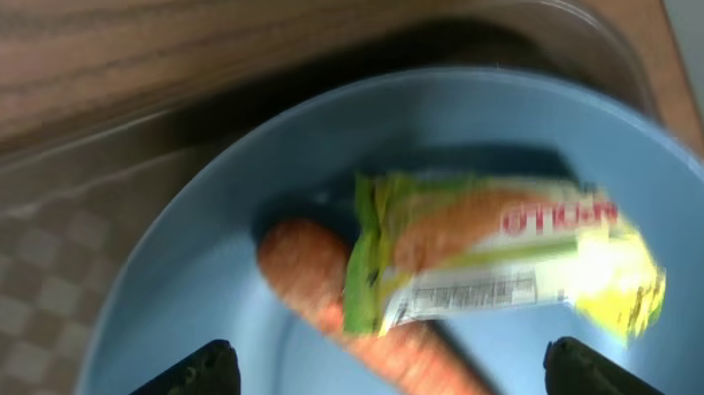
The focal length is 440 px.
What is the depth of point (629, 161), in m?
0.139
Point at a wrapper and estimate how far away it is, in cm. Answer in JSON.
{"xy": [476, 242], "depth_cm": 12.1}
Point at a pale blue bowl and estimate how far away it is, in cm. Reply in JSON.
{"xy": [485, 120], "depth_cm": 13.8}
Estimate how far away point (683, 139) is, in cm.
17.5
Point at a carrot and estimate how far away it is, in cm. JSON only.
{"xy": [302, 255], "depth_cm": 13.3}
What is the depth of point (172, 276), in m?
0.120
